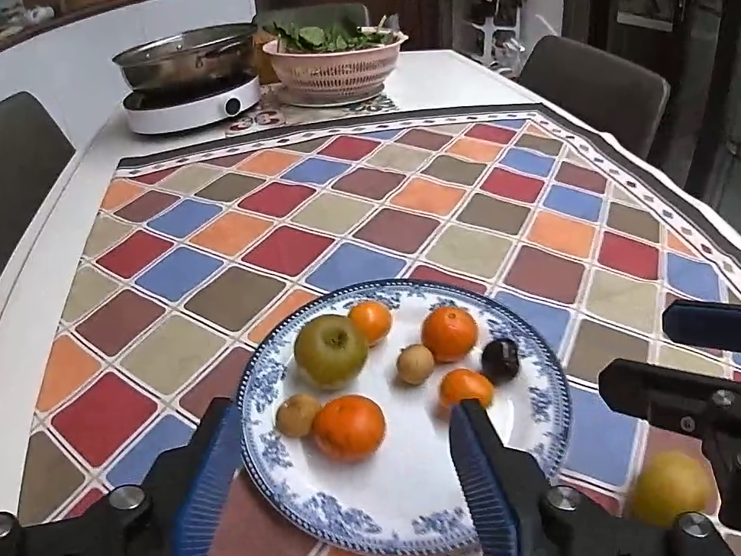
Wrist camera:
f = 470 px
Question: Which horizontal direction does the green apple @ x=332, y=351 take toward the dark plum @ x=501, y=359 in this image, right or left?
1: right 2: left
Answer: 1

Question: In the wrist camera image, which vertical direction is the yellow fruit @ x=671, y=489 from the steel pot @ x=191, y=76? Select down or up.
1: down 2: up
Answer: 1

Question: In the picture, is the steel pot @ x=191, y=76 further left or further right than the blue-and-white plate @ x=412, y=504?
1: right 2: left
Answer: 2

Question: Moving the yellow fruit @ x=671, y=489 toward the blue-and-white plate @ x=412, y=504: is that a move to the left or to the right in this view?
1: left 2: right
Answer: 1

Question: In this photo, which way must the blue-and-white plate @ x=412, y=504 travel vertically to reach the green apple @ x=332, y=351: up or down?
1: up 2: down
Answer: 1

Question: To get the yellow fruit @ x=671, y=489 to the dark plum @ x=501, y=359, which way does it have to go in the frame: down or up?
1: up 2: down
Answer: 1

